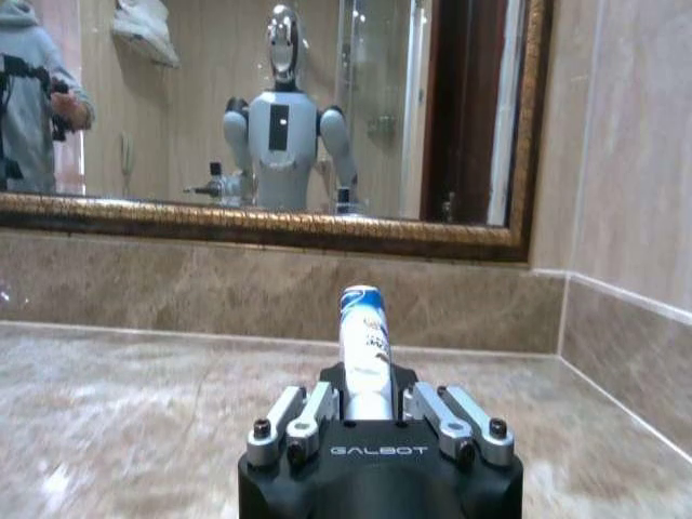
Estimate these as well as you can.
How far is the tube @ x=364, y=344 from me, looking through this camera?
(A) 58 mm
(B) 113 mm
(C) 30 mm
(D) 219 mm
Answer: D
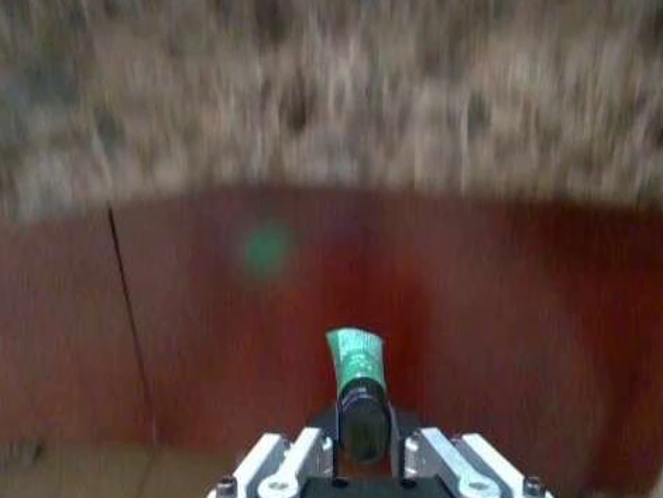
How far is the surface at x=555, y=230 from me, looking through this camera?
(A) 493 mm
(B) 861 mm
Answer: A
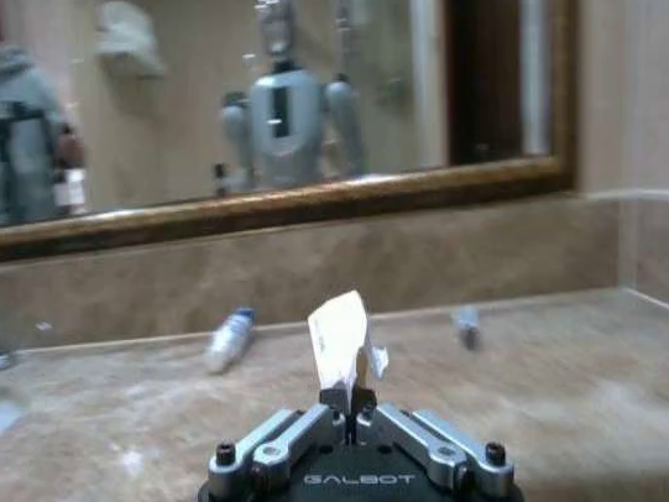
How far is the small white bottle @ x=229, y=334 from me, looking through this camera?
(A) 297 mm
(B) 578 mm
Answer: B
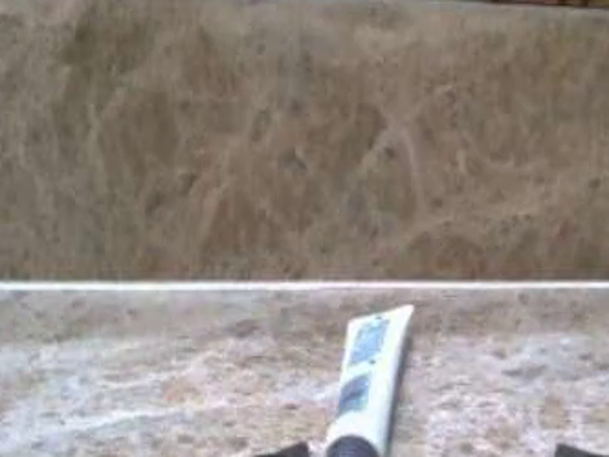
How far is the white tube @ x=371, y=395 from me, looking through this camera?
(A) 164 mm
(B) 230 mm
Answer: B
